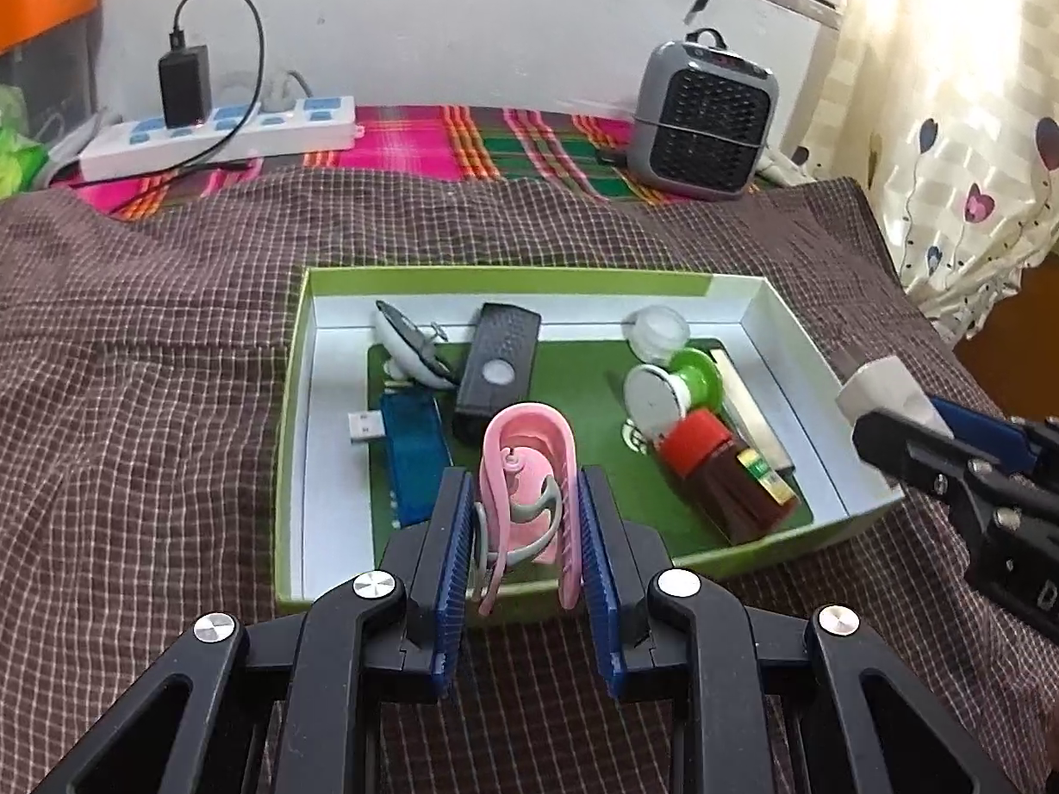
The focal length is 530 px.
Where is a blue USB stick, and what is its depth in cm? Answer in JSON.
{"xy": [411, 449], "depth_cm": 18.3}
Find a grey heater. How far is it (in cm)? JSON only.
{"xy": [702, 122], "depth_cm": 38.4}
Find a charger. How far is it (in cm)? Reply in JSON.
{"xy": [885, 393], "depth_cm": 14.1}
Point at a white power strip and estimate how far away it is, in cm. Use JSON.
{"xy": [217, 128], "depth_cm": 35.9}
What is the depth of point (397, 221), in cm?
30.7
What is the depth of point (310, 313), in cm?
21.7
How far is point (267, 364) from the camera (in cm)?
22.2
